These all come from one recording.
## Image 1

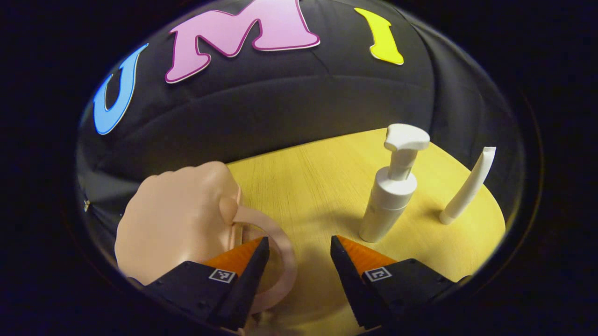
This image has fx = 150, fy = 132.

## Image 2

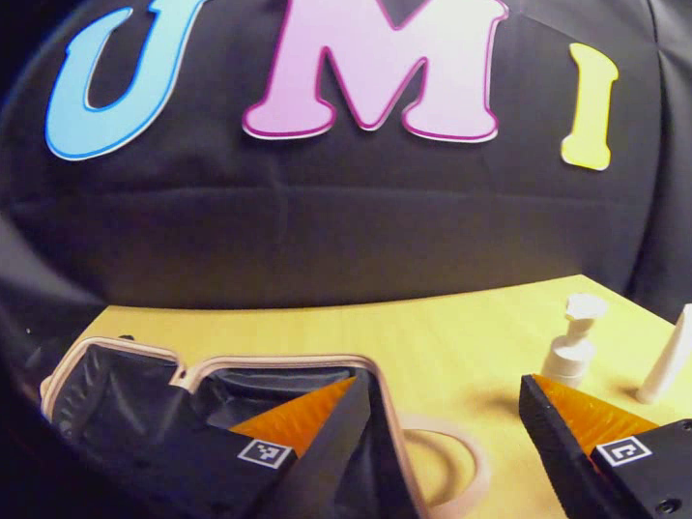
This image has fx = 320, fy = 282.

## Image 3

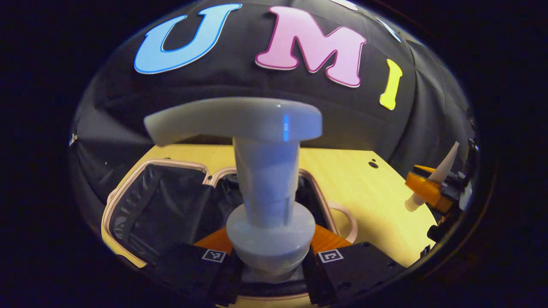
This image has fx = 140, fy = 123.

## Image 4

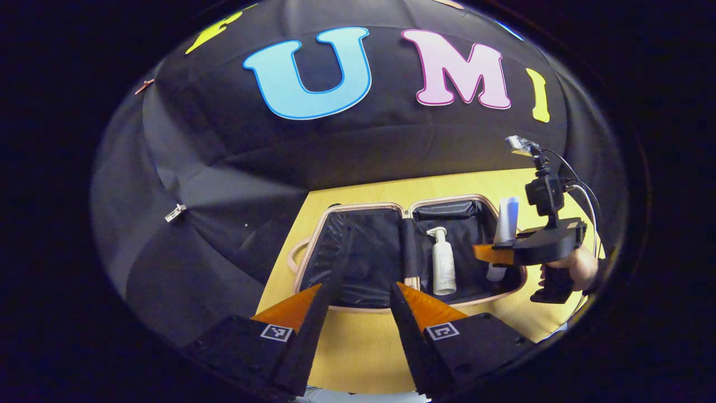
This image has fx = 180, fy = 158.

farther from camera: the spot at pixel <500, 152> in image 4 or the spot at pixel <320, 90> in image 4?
spot at pixel <500, 152> in image 4

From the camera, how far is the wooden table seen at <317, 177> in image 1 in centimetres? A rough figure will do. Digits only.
34

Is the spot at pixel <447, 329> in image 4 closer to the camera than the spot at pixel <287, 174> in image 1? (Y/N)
Y

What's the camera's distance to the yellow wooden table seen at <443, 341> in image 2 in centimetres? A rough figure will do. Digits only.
45

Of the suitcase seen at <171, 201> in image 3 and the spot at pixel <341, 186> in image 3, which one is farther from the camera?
spot at pixel <341, 186> in image 3

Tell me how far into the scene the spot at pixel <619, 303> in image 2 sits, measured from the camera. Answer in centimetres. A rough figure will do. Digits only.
45

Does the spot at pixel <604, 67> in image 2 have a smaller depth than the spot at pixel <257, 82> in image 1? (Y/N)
N

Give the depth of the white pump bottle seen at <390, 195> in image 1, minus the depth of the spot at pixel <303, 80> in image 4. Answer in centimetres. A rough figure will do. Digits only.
-20

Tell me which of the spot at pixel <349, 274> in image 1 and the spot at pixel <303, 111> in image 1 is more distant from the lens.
spot at pixel <303, 111> in image 1

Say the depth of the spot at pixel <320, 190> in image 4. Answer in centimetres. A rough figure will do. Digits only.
74

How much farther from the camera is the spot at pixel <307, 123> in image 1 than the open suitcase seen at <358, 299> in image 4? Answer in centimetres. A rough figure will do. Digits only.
9

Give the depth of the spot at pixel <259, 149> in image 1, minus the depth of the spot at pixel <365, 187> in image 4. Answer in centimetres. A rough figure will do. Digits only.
-27

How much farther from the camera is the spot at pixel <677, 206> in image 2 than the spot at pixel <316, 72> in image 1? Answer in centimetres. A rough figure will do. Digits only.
14

